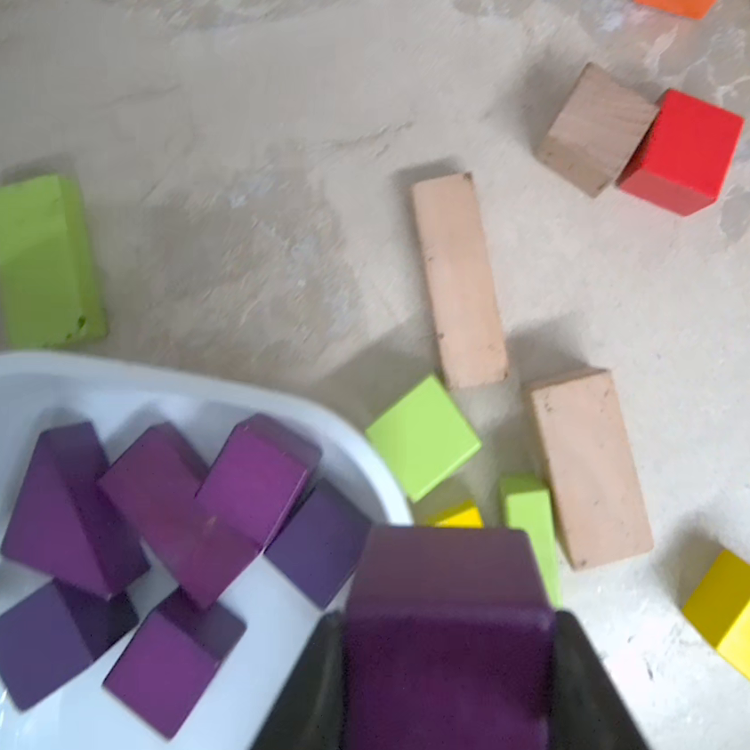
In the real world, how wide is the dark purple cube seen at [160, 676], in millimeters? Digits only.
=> 28
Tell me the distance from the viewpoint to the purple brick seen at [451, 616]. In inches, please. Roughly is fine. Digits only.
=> 3
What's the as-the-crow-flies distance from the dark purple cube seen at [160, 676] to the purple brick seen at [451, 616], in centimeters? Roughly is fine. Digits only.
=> 17
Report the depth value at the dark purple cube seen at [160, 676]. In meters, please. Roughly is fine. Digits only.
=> 0.20
